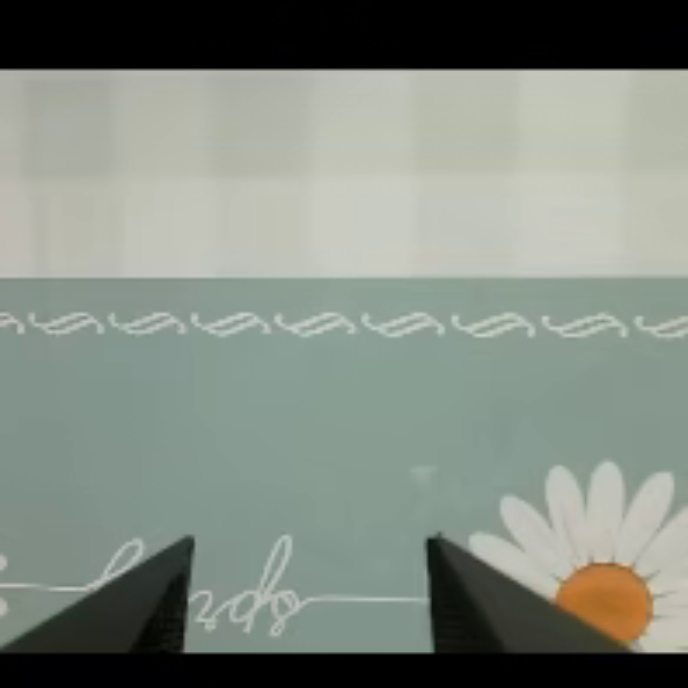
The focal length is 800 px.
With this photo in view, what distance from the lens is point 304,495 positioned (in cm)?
33.0

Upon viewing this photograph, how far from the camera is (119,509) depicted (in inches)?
13.15

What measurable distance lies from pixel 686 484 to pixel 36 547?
27.2 cm

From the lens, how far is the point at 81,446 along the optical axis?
0.33 meters

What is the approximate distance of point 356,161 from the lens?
32.3 cm

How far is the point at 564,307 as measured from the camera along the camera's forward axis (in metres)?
0.32

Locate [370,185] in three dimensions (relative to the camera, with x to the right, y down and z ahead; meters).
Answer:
(0.010, -0.063, 0.323)

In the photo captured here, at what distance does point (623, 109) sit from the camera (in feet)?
1.04

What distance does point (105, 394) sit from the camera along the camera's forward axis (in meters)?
0.33

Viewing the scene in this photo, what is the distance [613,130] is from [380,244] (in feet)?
0.32

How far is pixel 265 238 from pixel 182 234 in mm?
34

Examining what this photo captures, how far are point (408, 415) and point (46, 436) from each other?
15.4 cm

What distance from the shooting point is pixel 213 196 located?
0.33m

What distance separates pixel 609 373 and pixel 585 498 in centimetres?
5.1

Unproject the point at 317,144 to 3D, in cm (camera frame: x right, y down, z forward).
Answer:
(-1.1, -7.9, 32.3)

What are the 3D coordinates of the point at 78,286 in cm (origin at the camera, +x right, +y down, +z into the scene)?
(-11.1, -2.4, 33.1)

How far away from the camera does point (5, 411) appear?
13.16 inches

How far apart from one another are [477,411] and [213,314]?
0.378 ft
